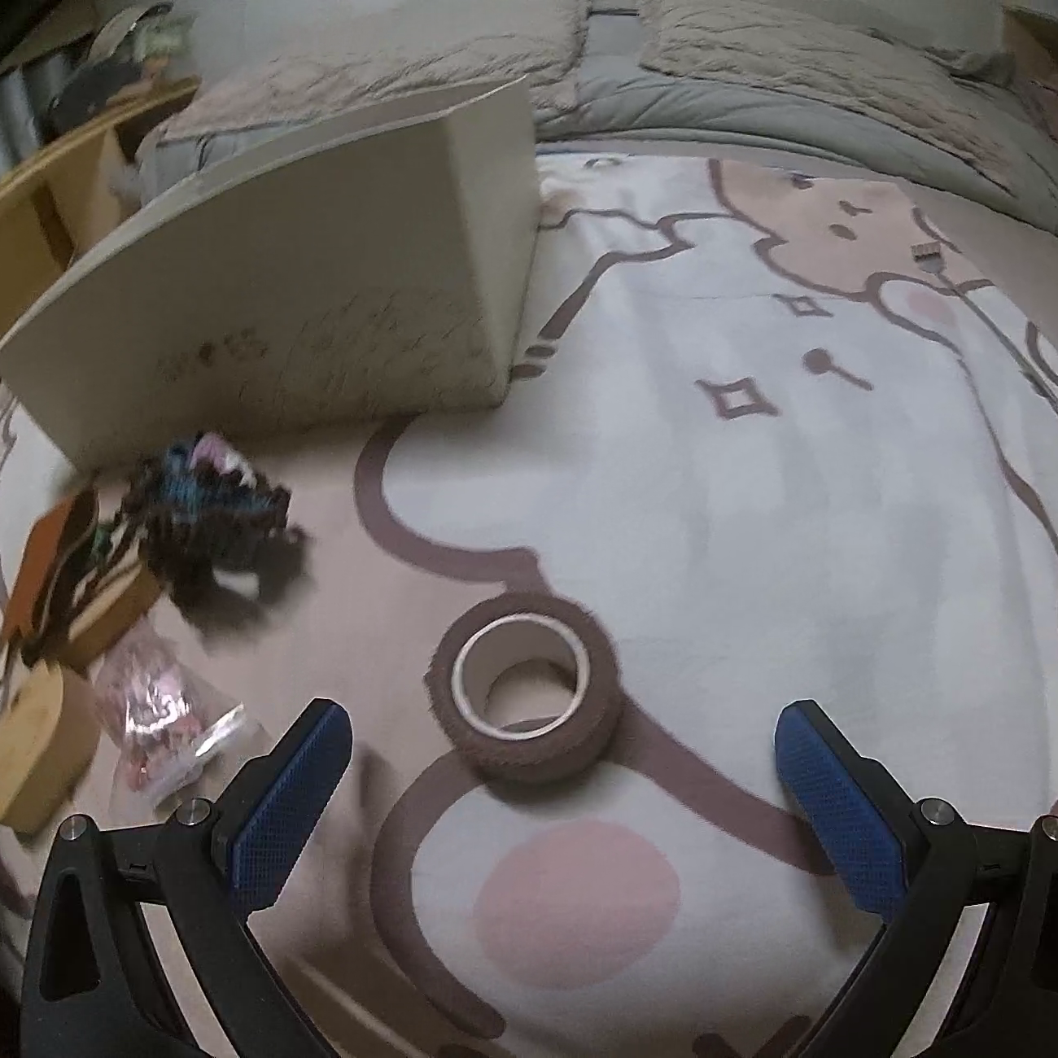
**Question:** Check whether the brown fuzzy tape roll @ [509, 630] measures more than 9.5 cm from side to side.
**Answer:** No

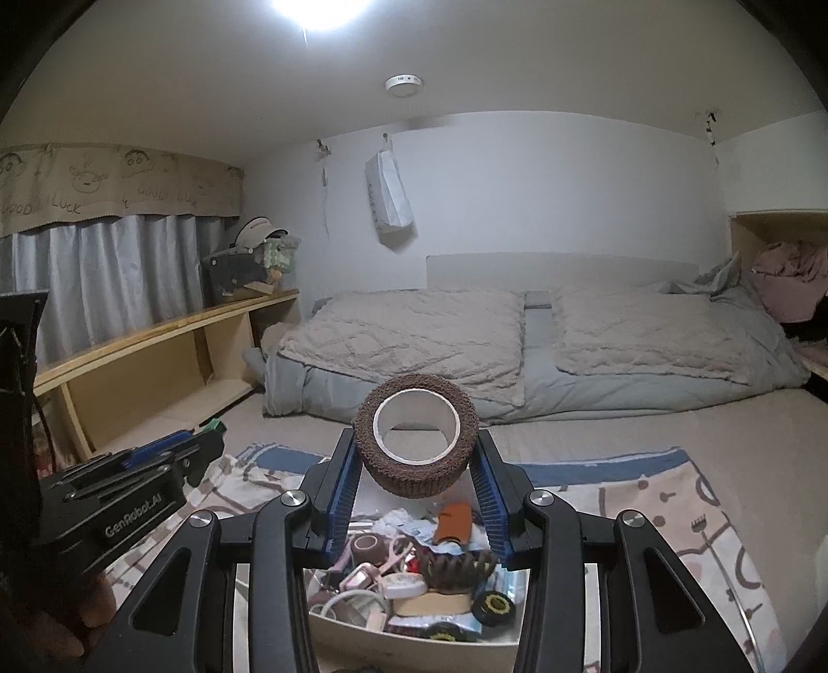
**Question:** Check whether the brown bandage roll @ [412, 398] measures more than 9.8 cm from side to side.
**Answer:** No

